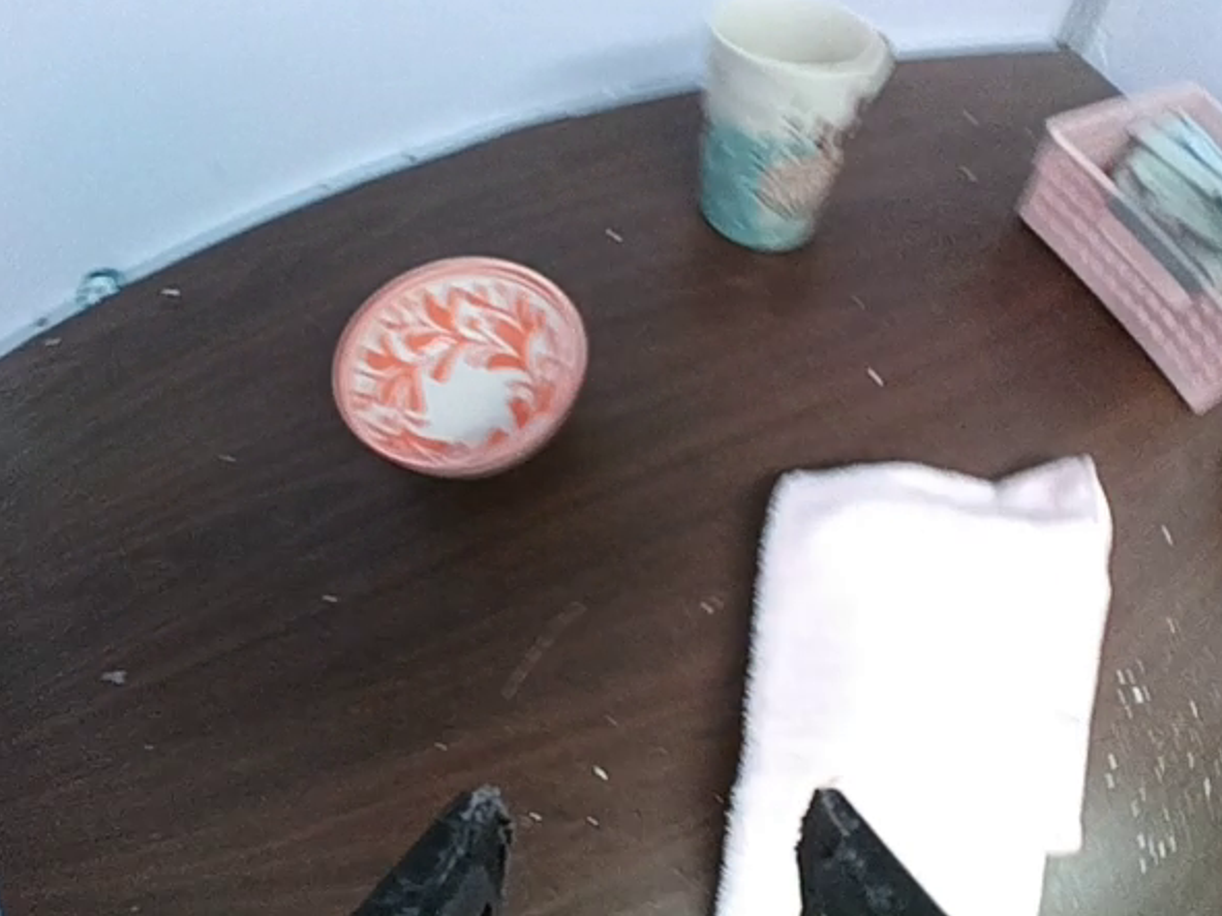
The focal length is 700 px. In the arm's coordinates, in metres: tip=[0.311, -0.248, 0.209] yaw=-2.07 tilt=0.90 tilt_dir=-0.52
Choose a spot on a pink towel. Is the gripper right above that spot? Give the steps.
Pink towel: at (929, 611)
Where the gripper would land: (634, 805)
Offset right in the picture ≈ 0.138 m
Offset up in the picture ≈ 0.083 m
Picture right, in the arm's axes = (cos(yaw), sin(yaw)) = (cos(-2.07), sin(-2.07)) = (-0.479, -0.878)
Picture up, in the arm's axes = (-sin(yaw), cos(yaw)) = (0.878, -0.479)
Move = offset right × picture right + offset up × picture up = 0.138 × (-0.479, -0.878) + 0.083 × (0.878, -0.479) = (0.007, -0.161) m
Target = tip + move = (0.311, -0.248) + (0.007, -0.161) = (0.318, -0.409) m
Distance to move = √(0.007² + (-0.161)²) = 0.161 m
Lined up (within 0.02 m)? 0.161 ≥ 0.02, so no
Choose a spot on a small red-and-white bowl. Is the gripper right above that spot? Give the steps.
Small red-and-white bowl: at (462, 362)
Where the gripper would land: (634, 805)
Offset right in the picture ≈ -0.091 m
Offset up in the picture ≈ 0.211 m
Picture right, in the arm's axes = (cos(yaw), sin(yaw)) = (cos(-2.07), sin(-2.07)) = (-0.479, -0.878)
Picture up, in the arm's axes = (-sin(yaw), cos(yaw)) = (0.878, -0.479)
Move = offset right × picture right + offset up × picture up = -0.091 × (-0.479, -0.878) + 0.211 × (0.878, -0.479) = (0.229, -0.021) m
Target = tip + move = (0.311, -0.248) + (0.229, -0.021) = (0.540, -0.269) m
Distance to move = √(0.229² + (-0.021)²) = 0.230 m
Lined up (within 0.02 m)? 0.230 ≥ 0.02, so no
